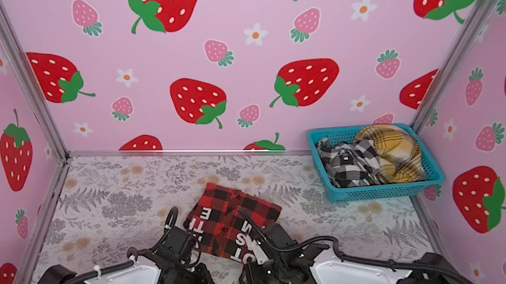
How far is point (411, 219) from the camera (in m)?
1.06
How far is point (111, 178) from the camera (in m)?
1.17
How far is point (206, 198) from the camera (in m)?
1.07
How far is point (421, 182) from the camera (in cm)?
107.0
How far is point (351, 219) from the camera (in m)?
1.06
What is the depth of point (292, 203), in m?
1.10
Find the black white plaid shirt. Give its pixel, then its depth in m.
(355, 163), 1.072 m
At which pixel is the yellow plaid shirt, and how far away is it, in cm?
(398, 156), 108.4 cm
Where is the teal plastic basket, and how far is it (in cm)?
(434, 177), 106.3 cm
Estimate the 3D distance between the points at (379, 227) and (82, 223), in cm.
87.6
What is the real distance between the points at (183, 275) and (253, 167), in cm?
53.5
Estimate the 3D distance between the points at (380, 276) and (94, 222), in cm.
80.4
